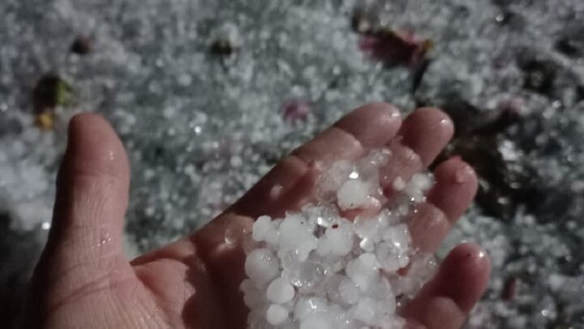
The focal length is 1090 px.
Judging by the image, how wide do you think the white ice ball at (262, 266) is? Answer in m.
0.012 meters.

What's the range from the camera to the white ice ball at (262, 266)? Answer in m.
0.351 meters.

